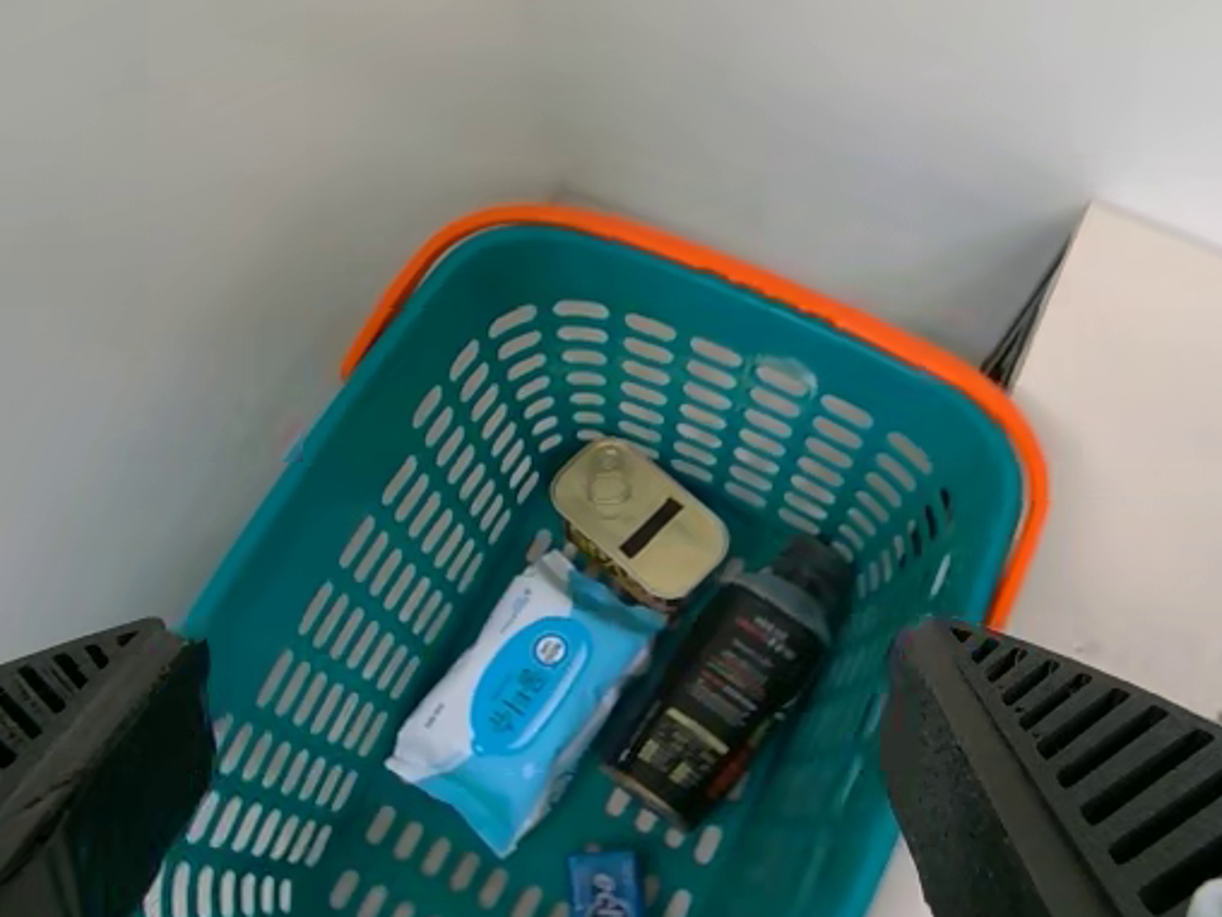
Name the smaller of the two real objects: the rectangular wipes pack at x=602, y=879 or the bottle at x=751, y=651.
the rectangular wipes pack
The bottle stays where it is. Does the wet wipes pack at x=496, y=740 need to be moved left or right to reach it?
right
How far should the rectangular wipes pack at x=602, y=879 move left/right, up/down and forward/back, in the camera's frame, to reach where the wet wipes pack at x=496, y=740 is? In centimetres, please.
5.4 cm left / 7.2 cm up / 0.2 cm back
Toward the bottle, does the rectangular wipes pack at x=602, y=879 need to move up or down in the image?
up
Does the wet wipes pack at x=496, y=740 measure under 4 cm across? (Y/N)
N
